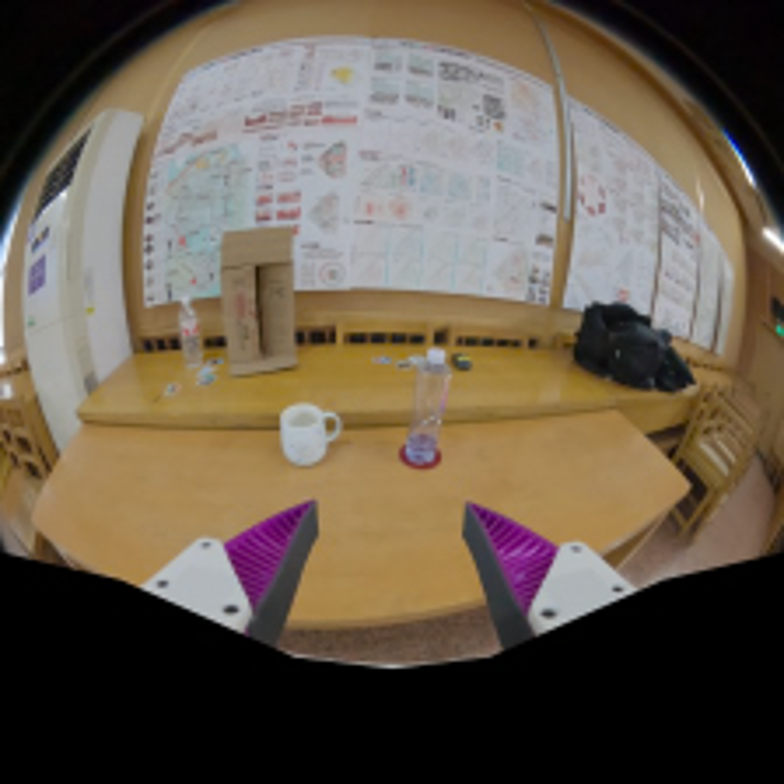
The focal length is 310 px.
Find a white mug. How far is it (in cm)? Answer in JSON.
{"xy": [302, 432], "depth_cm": 54.0}
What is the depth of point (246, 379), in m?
0.786
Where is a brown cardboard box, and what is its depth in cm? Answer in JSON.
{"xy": [257, 264], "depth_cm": 75.3}
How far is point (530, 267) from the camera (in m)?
1.084
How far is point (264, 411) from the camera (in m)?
0.658
